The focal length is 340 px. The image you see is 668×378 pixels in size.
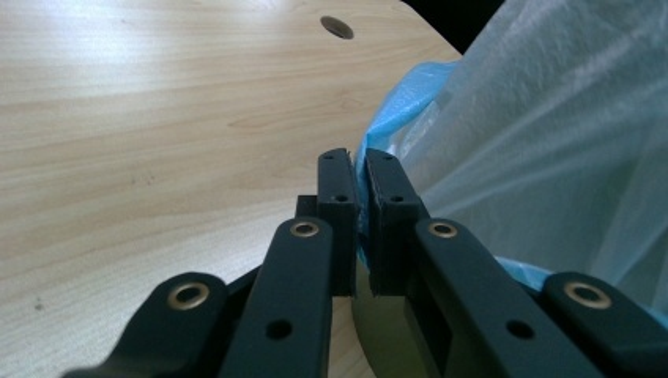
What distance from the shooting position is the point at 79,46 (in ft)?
0.829

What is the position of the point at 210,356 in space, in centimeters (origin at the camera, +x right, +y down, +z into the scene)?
(-1.9, 2.6, 5.3)

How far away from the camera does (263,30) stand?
0.371 metres

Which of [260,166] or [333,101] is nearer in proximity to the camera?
[260,166]

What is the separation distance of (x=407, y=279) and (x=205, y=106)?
23.5 centimetres

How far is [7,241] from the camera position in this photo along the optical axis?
16.4cm

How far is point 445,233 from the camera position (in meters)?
0.076

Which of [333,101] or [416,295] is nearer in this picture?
[416,295]

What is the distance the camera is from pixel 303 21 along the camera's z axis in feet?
1.387

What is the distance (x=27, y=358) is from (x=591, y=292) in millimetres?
201

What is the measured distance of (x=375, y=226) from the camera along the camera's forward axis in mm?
90

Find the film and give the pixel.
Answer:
(361, 207)

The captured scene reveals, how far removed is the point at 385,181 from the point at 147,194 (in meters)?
0.169

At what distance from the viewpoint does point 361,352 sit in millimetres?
204

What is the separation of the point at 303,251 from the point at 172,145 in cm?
20.1

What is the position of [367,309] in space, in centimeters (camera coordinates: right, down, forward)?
(2.0, 7.2, 20.5)

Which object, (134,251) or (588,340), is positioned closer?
(588,340)

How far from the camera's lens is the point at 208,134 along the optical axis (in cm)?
25.4
